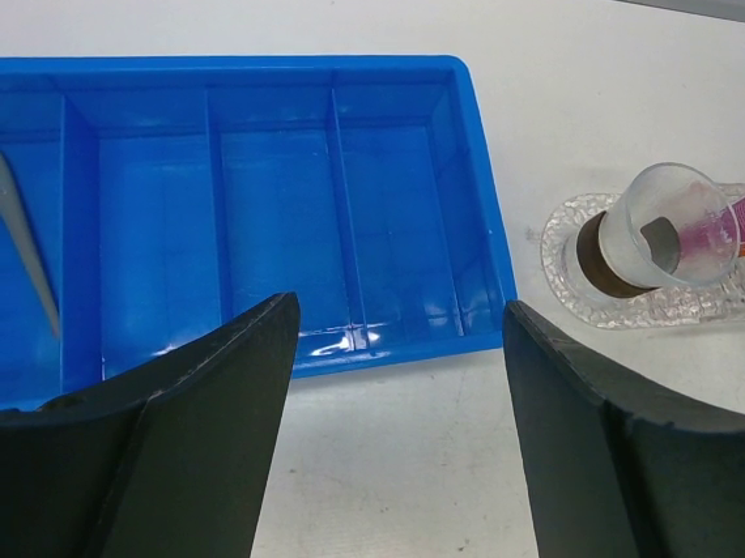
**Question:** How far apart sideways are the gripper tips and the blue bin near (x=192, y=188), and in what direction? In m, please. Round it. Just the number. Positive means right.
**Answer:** -0.16

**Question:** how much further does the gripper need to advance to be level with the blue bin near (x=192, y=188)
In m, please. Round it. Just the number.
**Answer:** 0.18

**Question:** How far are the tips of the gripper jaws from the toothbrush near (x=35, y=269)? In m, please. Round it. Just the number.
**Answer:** 0.29

